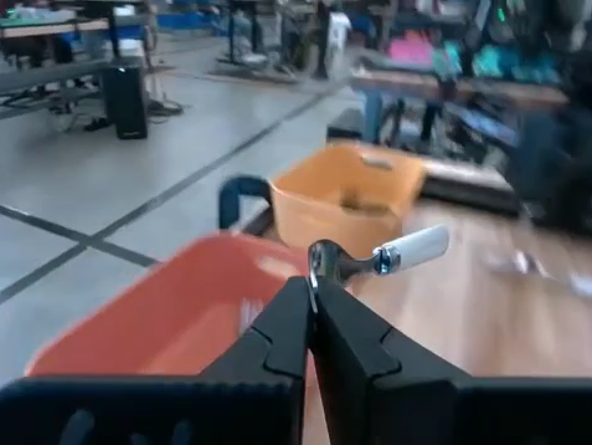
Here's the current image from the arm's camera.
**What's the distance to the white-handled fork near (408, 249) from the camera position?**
I'd say 14.2 cm.

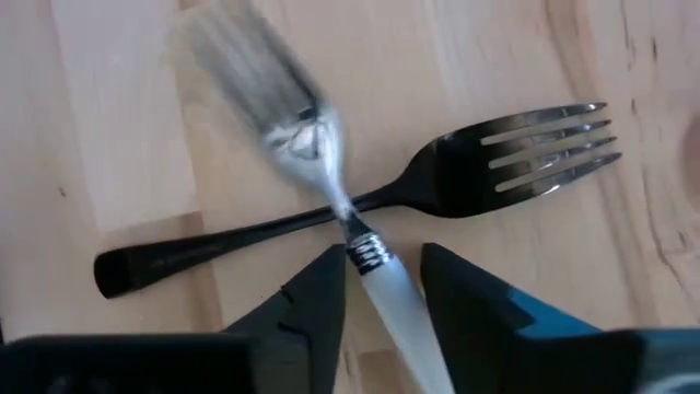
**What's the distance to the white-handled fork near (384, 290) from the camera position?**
I'd say 9.6 cm.

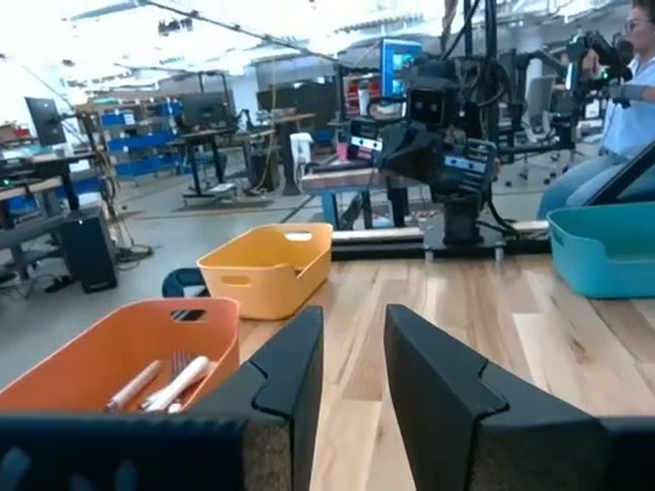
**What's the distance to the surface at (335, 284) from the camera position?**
I'd say 67.4 cm.

